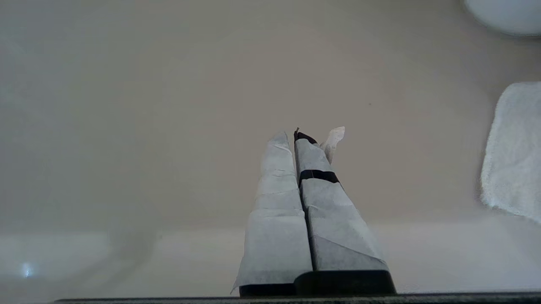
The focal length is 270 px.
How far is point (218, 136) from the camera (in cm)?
26.7
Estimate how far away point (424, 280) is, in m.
0.23
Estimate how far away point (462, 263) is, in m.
0.24
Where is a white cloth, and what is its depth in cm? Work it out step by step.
Pixel: (513, 152)
Opposite edges: (510, 84), (510, 213)
Size in pixels = 213 - 84 = 129 px
True size ≈ 12.7 cm
Distance = focal length × true size / size in pixels = 270 × 12.7 / 129 = 26.6 cm
